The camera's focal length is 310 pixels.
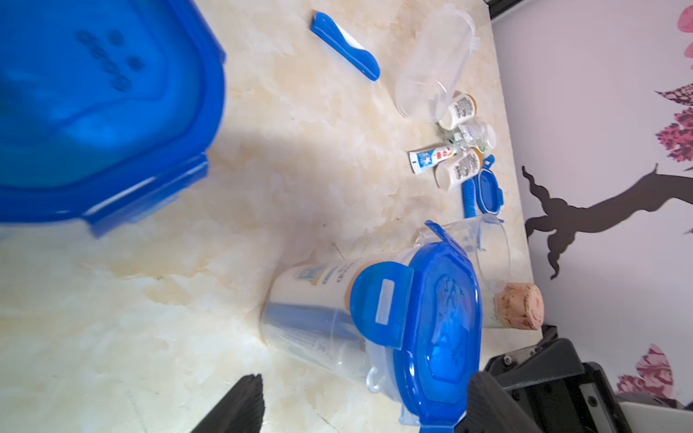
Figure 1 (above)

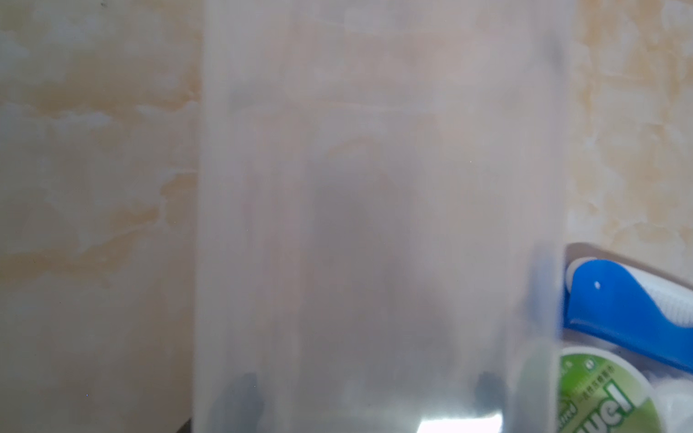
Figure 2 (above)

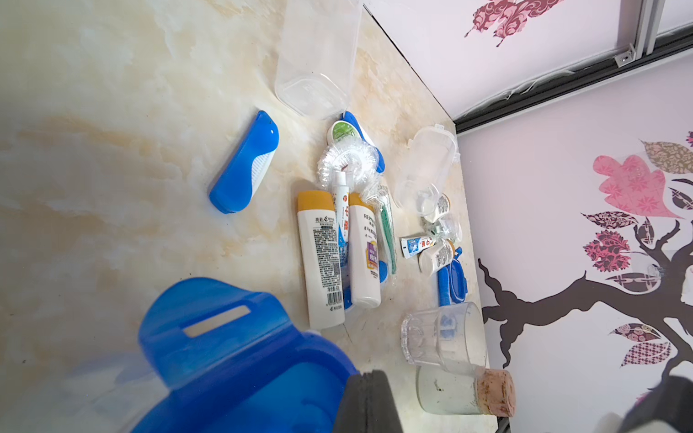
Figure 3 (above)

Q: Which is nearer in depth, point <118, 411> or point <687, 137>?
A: Between point <118, 411> and point <687, 137>, the lens is nearest to point <118, 411>.
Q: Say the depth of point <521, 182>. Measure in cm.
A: Along the camera's viewing axis, point <521, 182> is 79.1 centimeters out.
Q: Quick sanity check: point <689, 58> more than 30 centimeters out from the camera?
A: yes
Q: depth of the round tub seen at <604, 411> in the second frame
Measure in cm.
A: The range from the camera to the round tub seen at <604, 411> in the second frame is 9.1 centimeters.
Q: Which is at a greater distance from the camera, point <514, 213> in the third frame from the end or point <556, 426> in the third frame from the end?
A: For point <514, 213> in the third frame from the end versus point <556, 426> in the third frame from the end, the deeper object is point <514, 213> in the third frame from the end.
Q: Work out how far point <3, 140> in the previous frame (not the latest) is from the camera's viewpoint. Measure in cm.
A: Point <3, 140> in the previous frame (not the latest) is at a depth of 9.9 centimeters.
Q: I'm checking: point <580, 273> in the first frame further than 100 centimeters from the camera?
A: no
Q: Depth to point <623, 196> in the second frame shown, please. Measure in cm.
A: The distance between the camera and point <623, 196> in the second frame shown comes out to 12.3 centimeters.
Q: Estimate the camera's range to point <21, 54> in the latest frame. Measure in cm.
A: Relative to the camera, point <21, 54> in the latest frame sits at a depth of 16.5 centimeters.
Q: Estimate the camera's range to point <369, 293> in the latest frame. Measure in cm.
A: The distance from the camera to point <369, 293> in the latest frame is 30.1 centimeters.
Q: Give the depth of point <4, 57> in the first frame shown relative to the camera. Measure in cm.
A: Point <4, 57> in the first frame shown has a depth from the camera of 7.0 centimeters.
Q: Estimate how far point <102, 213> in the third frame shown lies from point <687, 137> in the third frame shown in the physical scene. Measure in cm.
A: The estimated distance from point <102, 213> in the third frame shown to point <687, 137> in the third frame shown is 96.1 centimeters.
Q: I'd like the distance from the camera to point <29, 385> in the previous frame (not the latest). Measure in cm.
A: Along the camera's viewing axis, point <29, 385> in the previous frame (not the latest) is 9.2 centimeters out.
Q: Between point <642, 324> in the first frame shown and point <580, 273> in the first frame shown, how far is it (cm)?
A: The straight-line distance between point <580, 273> in the first frame shown and point <642, 324> in the first frame shown is 13.4 centimeters.
